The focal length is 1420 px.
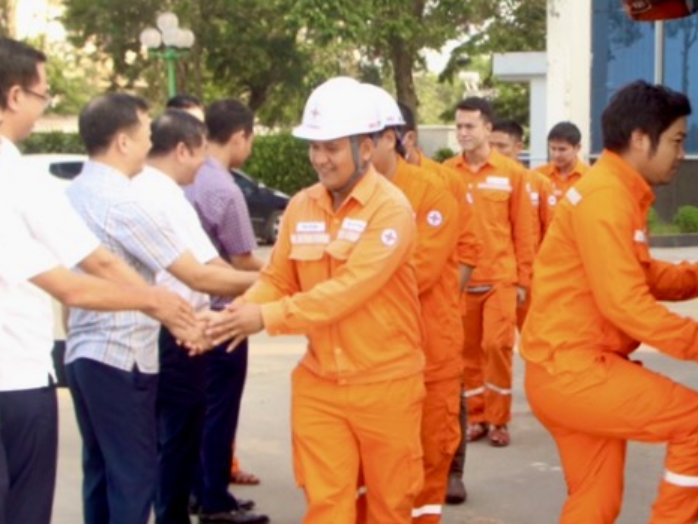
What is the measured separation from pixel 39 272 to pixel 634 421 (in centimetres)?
185

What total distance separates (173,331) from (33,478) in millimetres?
629

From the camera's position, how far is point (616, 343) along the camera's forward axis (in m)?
4.54

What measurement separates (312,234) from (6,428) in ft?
3.92

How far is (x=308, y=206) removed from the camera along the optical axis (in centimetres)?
516

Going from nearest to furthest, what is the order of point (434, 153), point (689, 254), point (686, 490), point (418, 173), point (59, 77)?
point (686, 490)
point (418, 173)
point (689, 254)
point (434, 153)
point (59, 77)

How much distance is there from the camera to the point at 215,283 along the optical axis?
17.1 ft

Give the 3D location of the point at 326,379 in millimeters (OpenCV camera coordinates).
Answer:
(-71, 404, 5031)

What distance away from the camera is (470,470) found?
7798mm

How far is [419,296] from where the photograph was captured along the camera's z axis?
5959mm

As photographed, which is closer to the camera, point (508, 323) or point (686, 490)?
point (686, 490)

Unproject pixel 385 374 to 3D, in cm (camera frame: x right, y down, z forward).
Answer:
(13, 39, 501)

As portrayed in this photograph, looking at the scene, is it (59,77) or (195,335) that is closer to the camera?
(195,335)

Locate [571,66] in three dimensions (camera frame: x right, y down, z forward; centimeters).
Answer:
(346, -306, 2191)

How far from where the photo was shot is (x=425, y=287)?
601 cm

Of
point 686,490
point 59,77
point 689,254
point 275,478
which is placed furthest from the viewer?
point 59,77

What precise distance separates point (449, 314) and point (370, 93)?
1.34 metres

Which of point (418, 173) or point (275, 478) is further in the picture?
point (275, 478)

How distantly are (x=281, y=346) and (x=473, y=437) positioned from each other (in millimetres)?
4214

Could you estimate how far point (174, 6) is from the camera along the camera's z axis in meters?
36.5

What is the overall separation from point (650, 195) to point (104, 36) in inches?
1326

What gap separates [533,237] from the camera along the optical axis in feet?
27.1

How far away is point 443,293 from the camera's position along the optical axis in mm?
6072
